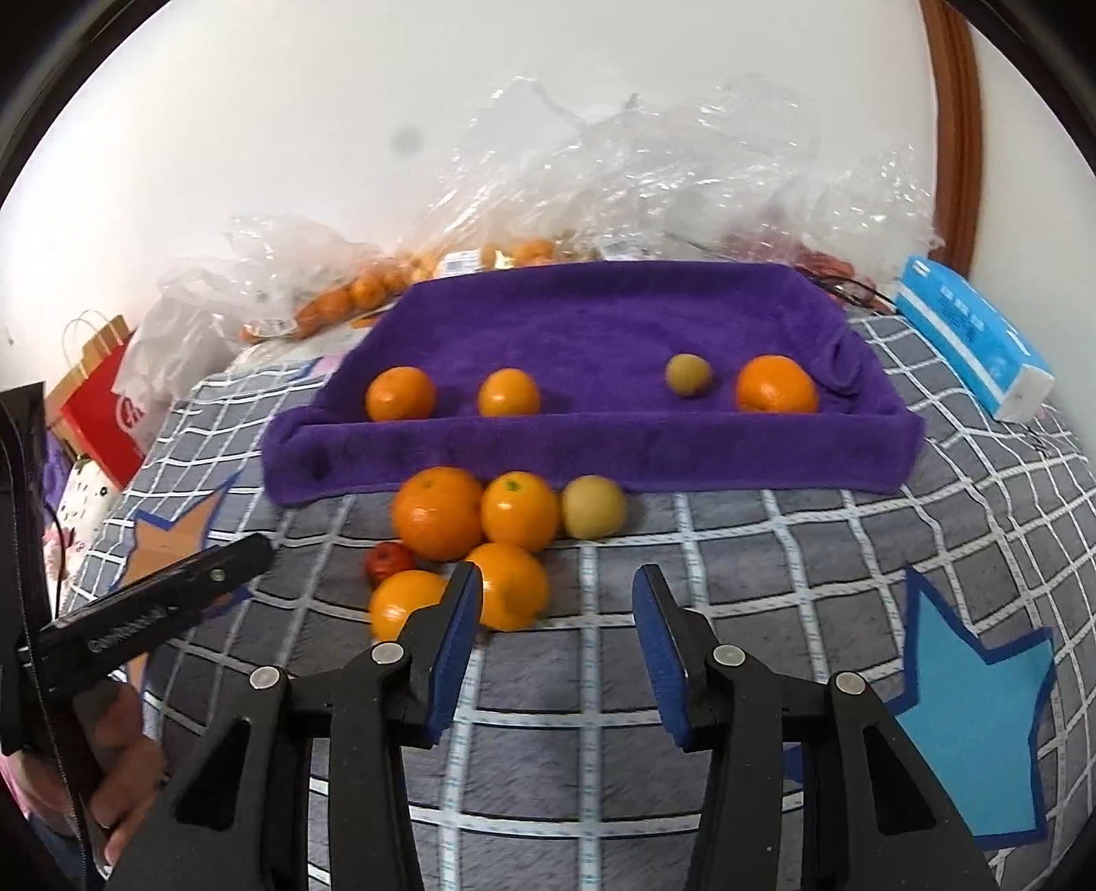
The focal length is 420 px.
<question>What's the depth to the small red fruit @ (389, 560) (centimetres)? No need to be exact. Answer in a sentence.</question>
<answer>From where the picture was taken, the small red fruit @ (389, 560) is about 16 centimetres away.</answer>
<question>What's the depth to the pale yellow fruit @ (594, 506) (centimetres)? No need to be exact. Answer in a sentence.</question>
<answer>From where the picture was taken, the pale yellow fruit @ (594, 506) is about 16 centimetres away.</answer>
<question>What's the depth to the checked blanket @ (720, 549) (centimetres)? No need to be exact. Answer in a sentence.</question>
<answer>From where the picture was taken, the checked blanket @ (720, 549) is about 16 centimetres away.</answer>
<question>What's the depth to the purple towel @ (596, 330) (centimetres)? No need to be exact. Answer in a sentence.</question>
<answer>From where the picture was taken, the purple towel @ (596, 330) is about 29 centimetres away.</answer>
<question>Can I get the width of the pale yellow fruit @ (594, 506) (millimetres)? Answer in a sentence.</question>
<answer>The pale yellow fruit @ (594, 506) is roughly 27 millimetres across.</answer>
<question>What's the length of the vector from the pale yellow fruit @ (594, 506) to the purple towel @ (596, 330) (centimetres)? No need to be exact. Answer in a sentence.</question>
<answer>From the pale yellow fruit @ (594, 506) to the purple towel @ (596, 330) it is 17 centimetres.</answer>
